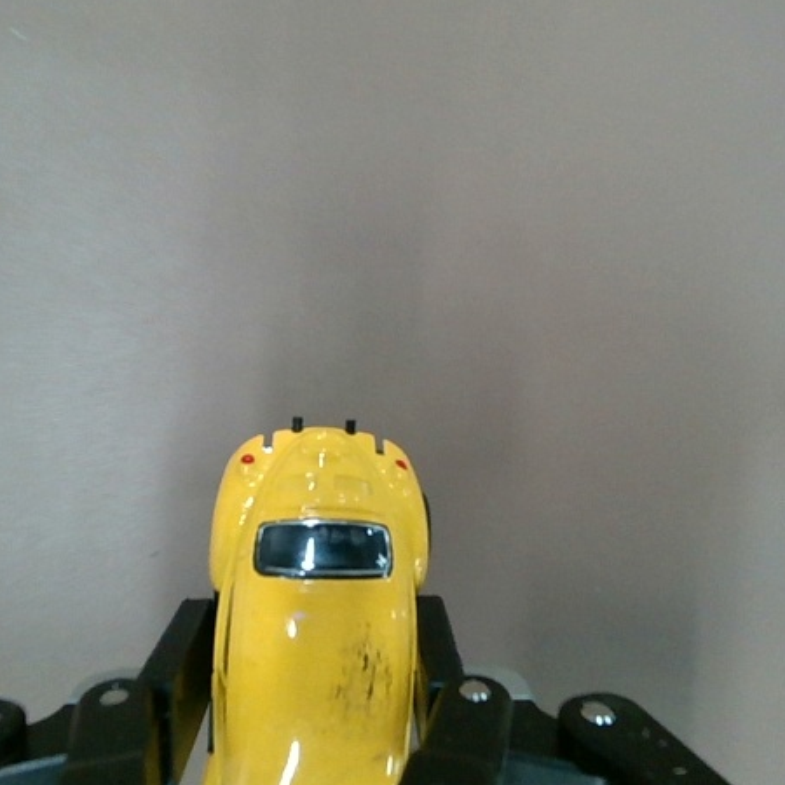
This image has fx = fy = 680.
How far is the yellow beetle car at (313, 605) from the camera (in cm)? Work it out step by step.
Actual span ≈ 3.8 cm
Edge pixels: (219, 603), (416, 608)
Span in the image = √((416 - 219)² + (608 - 603)²) = 197 px
Depth = focal length · actual span / span in the image = 680 · 3.8 / 197 = 13.1 cm
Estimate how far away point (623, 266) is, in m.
0.29
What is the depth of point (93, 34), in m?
0.25
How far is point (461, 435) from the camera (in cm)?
27.8
